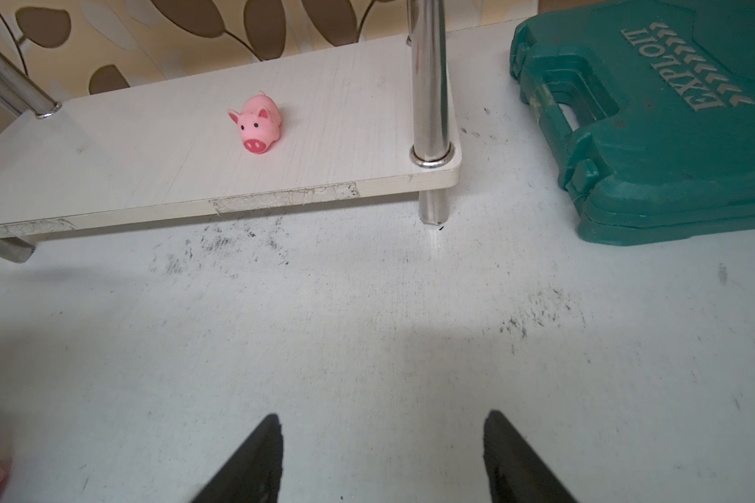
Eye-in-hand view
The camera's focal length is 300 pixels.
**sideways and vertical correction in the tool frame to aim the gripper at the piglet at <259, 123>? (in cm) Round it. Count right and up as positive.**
(-10, 7)

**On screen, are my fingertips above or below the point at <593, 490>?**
above

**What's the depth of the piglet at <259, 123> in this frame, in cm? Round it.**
25

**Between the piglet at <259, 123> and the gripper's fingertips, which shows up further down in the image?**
the gripper's fingertips

